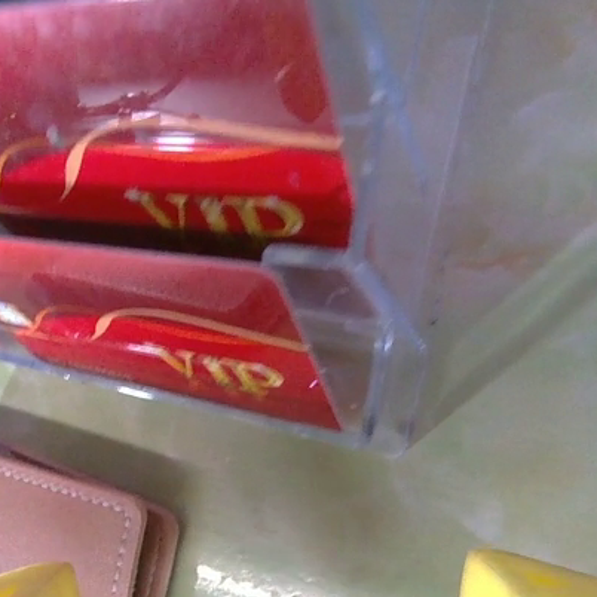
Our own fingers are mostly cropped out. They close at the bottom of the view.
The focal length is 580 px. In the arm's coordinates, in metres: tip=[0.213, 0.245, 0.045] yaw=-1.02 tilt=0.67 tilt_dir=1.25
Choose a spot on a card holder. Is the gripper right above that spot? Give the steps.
Card holder: at (2, 511)
Where the gripper would land: (338, 537)
Error right in the image: about -0.081 m
Error up in the image: about 0.003 m
Image right, in the arm's axes = (cos(yaw), sin(yaw)) = (cos(-1.02), sin(-1.02)) = (0.523, -0.852)
Image up, in the arm's axes = (-sin(yaw), cos(yaw)) = (0.852, 0.523)
Move = error right * image right + error up * image up = -0.081 * (0.523, -0.852) + 0.003 * (0.852, 0.523) = (-0.040, 0.071) m
Target = tip + move = (0.213, 0.245) + (-0.040, 0.071) = (0.173, 0.316) m
Length of the move = sqrt((-0.040)^2 + 0.071^2) = 0.081 m
Lined up (within 0.02 m)? 0.081 >= 0.02, so no
